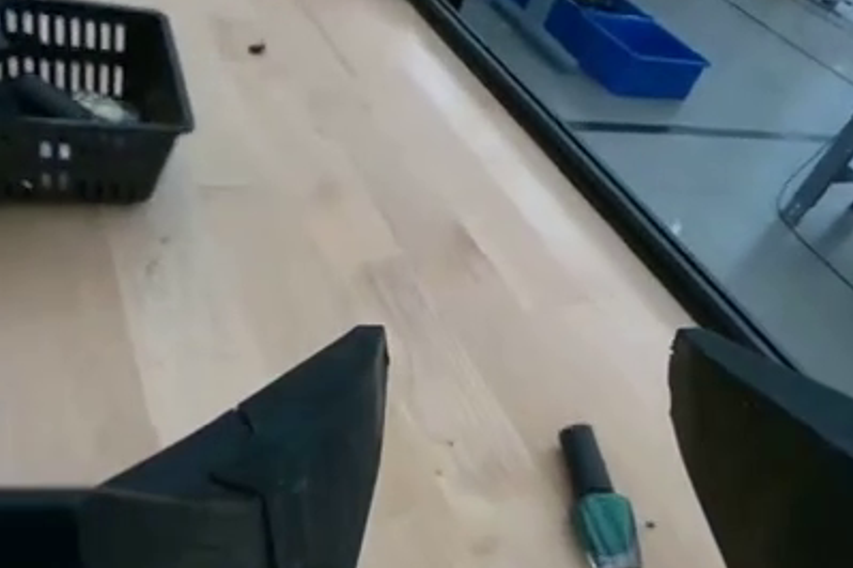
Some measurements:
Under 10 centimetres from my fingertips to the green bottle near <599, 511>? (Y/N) N
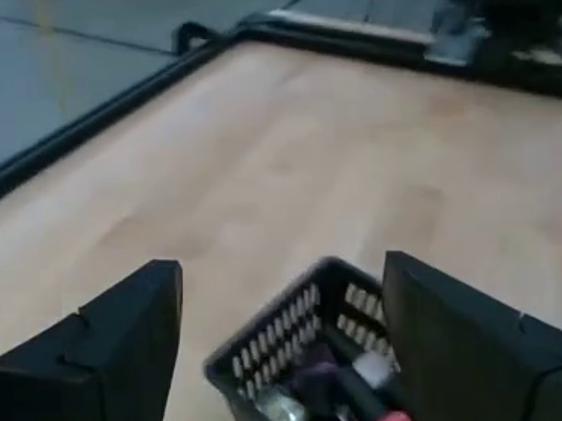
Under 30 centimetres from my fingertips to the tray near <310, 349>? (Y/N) Y
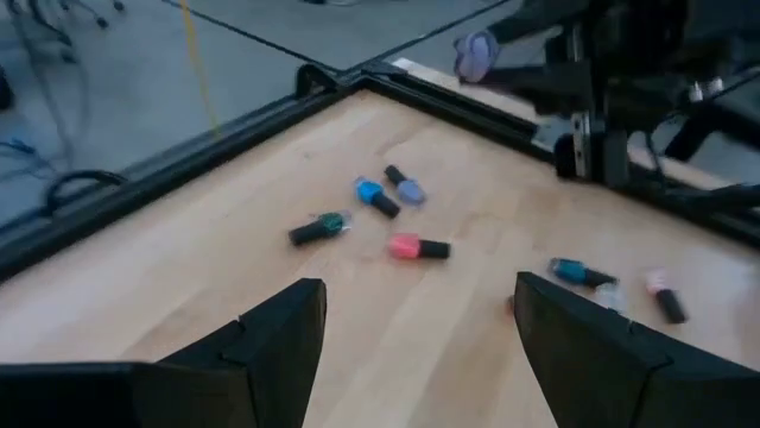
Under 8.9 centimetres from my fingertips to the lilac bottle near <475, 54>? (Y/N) N
